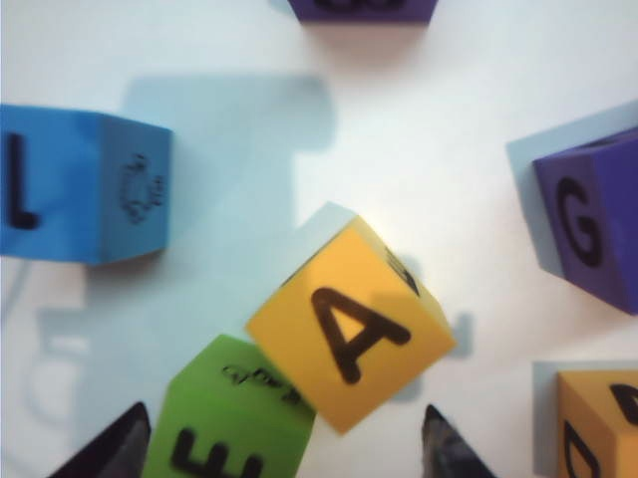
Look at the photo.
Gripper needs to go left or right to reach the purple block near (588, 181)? Right, no doubt.
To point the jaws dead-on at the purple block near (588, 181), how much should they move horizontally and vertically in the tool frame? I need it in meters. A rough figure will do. You'd move 0.08m right and 0.03m up.
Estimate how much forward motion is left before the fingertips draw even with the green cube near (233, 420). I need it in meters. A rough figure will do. Still 0.04m.
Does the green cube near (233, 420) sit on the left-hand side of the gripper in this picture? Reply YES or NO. YES
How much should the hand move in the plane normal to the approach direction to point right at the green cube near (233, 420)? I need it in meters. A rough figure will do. It's 0.02m left and 0.05m down in the gripper's frame.
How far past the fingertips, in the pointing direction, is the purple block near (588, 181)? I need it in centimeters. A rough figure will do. Approximately 6cm.
